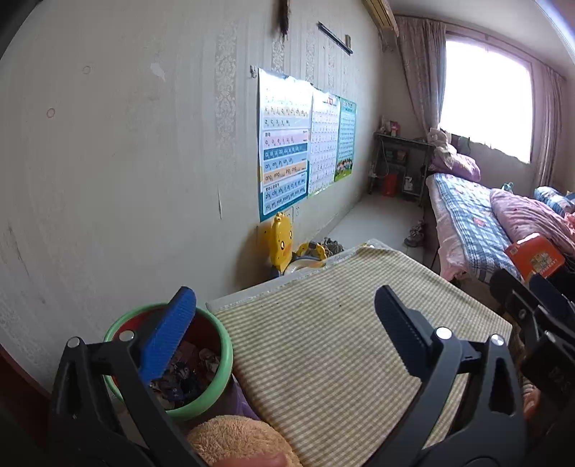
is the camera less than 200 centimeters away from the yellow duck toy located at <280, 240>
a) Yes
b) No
a
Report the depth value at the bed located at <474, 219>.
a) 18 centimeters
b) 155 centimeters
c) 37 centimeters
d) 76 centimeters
d
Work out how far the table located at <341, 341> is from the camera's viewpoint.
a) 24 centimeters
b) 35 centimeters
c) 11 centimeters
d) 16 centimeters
b
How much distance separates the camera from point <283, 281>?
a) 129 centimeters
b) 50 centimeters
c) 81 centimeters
b
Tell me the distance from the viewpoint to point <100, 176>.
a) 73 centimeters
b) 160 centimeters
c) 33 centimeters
c
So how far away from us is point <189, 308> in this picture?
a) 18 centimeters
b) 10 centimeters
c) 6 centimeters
b
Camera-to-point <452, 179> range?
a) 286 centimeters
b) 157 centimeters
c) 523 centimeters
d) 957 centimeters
b
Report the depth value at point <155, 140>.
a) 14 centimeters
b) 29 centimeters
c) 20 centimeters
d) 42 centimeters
d
